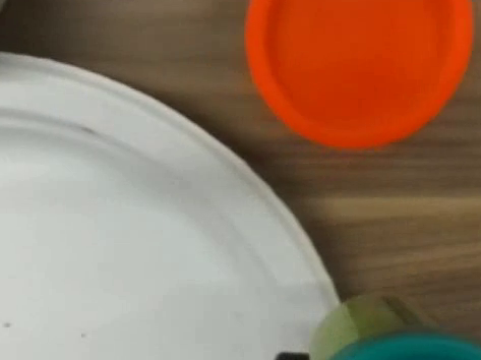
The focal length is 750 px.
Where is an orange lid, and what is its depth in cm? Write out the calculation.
Position in the image: (361, 32)
Opposite edges: (245, 35), (473, 35)
Size in the image = 473 − 245 = 228 px
Physical size ≈ 5.1 cm
Distance from the camera = focal length × physical size / size in the image = 750 × 5.1 / 228 = 16.8 cm
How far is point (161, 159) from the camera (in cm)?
22.5
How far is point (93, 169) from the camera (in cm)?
23.4
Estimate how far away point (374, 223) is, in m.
0.243
